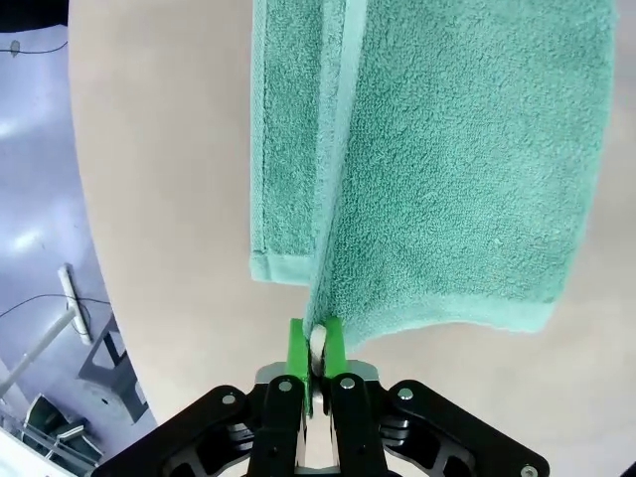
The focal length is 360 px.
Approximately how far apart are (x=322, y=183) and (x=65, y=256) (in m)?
1.75

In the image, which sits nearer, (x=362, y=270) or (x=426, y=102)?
(x=426, y=102)

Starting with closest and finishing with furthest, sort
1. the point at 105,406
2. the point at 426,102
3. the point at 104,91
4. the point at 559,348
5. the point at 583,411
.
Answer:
the point at 426,102
the point at 104,91
the point at 559,348
the point at 583,411
the point at 105,406

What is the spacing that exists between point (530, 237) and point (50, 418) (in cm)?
330.5

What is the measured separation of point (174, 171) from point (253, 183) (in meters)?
0.05

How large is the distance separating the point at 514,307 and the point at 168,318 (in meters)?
0.22

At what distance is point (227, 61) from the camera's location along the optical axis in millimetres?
153

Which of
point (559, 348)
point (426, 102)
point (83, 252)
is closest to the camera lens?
point (426, 102)

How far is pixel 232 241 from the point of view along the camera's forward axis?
19.8 cm

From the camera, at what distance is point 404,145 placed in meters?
0.15

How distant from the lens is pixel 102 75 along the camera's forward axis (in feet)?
0.54

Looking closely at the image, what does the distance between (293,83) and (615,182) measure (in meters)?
0.18

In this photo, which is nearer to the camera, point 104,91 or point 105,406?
point 104,91

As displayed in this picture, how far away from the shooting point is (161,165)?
0.18 metres

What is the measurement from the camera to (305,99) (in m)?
0.15

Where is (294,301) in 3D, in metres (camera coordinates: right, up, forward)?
(-0.013, -0.033, 0.210)

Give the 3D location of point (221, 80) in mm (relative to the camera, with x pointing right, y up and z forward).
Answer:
(-46, 79, 158)

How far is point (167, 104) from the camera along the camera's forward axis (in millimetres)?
167

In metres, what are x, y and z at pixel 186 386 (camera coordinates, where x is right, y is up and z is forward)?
(-0.108, -0.116, 0.270)

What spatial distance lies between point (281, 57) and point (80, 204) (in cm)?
149.1

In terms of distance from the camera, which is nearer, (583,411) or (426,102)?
(426,102)

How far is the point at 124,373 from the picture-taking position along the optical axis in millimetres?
1230

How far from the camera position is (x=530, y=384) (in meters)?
0.22
